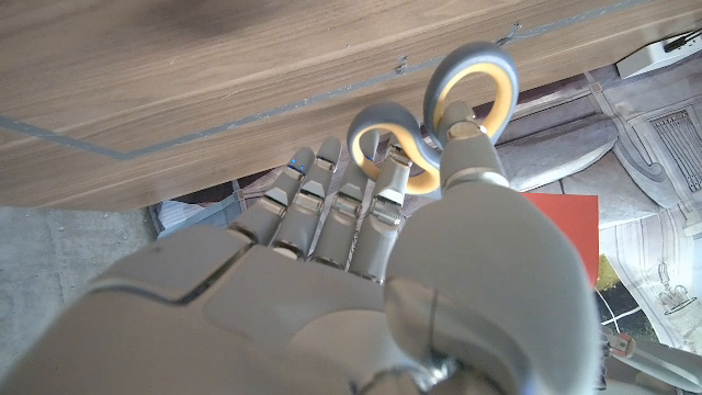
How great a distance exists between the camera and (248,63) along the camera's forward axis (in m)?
0.253

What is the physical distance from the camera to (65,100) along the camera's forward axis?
0.229 meters

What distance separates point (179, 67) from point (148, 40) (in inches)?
1.36

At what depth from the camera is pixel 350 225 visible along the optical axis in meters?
0.124

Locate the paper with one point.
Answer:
(570, 237)

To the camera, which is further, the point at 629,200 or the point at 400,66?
the point at 629,200

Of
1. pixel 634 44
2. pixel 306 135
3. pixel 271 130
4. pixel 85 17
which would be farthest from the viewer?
pixel 634 44

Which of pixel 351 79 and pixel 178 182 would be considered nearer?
pixel 351 79

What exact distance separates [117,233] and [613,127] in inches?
48.11

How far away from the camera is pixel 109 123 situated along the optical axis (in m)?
0.276

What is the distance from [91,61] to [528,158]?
2.456ft

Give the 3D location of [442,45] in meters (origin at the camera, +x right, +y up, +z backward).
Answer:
(0.118, 0.200, -0.330)

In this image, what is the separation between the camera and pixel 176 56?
219mm

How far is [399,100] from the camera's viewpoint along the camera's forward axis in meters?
0.459

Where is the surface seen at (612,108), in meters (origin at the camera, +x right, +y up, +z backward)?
(0.666, 0.234, -0.631)

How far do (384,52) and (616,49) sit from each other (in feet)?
2.093

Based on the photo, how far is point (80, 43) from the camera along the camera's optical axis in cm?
18.4

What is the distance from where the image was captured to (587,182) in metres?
0.583
